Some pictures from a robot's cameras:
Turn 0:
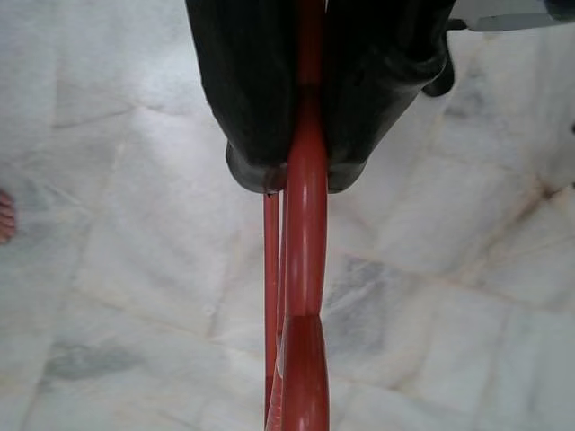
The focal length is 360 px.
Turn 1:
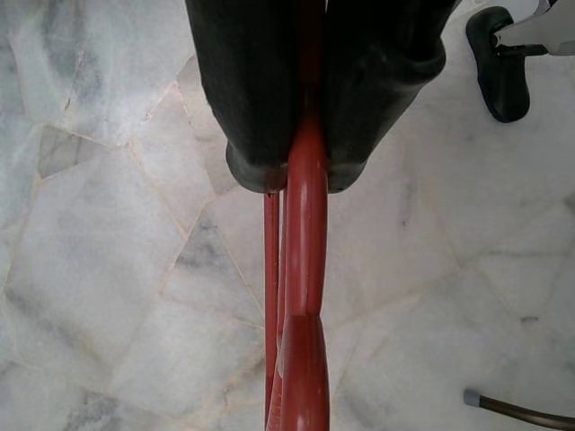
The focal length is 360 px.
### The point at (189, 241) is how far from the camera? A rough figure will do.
65 cm

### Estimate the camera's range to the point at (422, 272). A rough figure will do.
64 cm

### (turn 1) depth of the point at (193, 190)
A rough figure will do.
65 cm

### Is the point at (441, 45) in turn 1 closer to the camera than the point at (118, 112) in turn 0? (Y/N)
Y

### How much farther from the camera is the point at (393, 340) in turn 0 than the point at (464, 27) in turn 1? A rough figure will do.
9 cm

